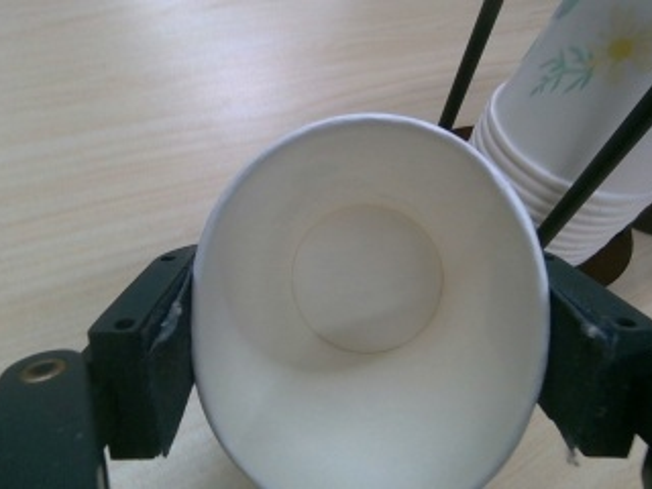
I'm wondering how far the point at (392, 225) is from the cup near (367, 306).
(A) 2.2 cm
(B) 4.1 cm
A
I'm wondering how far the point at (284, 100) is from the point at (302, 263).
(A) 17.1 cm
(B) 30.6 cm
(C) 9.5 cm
A
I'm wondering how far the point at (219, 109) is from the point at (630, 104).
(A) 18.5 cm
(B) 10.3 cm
A
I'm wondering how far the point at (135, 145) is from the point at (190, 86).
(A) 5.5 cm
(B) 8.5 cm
A
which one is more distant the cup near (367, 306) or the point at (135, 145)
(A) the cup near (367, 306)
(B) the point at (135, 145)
B
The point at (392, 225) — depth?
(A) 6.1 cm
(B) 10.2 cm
B
